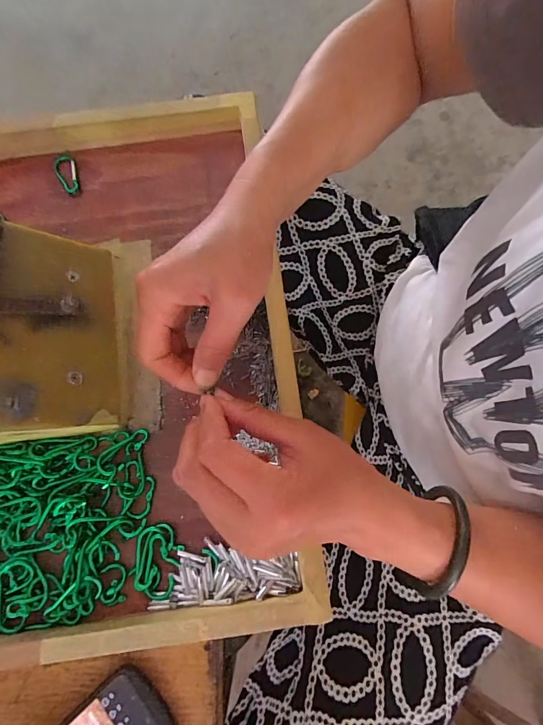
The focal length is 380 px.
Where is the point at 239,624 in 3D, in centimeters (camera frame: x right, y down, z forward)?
(-2.1, 17.8, 26.1)

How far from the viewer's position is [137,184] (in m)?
0.384

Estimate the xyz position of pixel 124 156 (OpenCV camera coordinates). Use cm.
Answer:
(-15.1, -21.1, 39.3)

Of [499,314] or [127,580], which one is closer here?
[499,314]

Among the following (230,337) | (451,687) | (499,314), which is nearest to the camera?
(230,337)

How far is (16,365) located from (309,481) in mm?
213

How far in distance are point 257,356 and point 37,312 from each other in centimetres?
17.0

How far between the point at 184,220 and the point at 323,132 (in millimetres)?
169

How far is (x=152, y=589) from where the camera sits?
0.946ft

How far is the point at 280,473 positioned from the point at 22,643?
234mm

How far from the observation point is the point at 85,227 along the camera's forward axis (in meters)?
0.375

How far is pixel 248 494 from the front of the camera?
0.623ft

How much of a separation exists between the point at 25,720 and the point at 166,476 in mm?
201

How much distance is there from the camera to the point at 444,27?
0.923 ft

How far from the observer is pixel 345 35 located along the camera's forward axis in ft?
0.881

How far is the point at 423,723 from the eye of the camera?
0.321 metres

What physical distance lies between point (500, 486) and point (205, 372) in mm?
252

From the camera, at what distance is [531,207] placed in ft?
0.748

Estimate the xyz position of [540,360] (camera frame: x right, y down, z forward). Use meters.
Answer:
(0.158, -0.001, 0.225)

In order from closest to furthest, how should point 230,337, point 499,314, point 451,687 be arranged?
point 230,337 < point 499,314 < point 451,687

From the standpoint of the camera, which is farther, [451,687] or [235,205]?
[451,687]

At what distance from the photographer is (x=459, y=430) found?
0.310m
